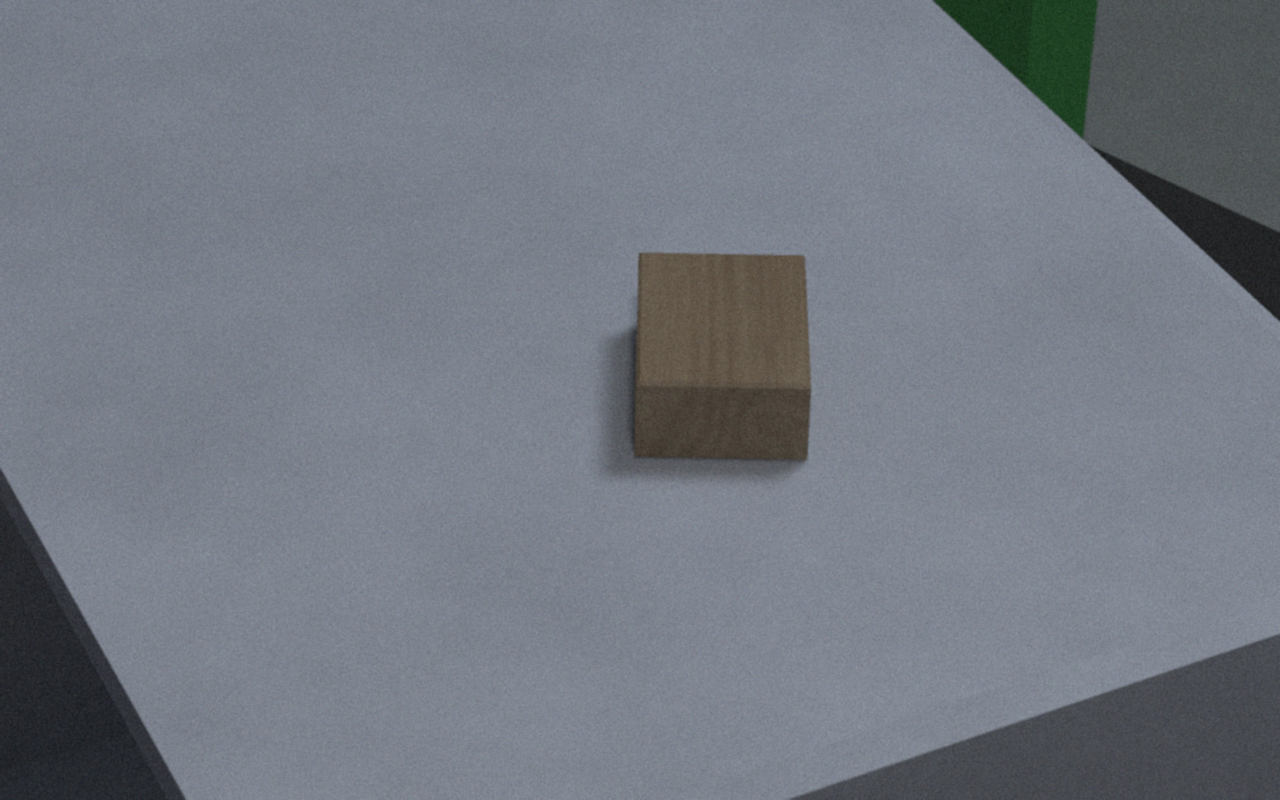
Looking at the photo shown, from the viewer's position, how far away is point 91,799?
95.0cm

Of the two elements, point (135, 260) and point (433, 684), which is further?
point (135, 260)

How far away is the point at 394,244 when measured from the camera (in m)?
0.743

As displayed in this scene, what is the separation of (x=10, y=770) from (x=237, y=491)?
310 mm

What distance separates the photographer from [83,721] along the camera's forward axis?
961 mm

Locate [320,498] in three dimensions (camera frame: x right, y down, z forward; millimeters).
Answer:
(-61, 19, 674)

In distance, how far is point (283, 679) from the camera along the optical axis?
2.075ft

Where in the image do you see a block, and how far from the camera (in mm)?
(722, 356), 681 mm

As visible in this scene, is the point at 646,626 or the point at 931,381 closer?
the point at 646,626

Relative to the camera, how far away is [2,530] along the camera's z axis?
912 mm

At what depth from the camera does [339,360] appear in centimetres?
71.0

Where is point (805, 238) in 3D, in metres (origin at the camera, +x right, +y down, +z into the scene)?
(0.035, -0.034, 0.747)

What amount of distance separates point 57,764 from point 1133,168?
46.2 centimetres

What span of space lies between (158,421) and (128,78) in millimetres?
129

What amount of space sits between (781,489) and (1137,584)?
71mm

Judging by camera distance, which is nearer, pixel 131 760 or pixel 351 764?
pixel 351 764

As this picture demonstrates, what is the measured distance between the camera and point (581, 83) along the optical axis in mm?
795

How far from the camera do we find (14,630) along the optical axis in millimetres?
932
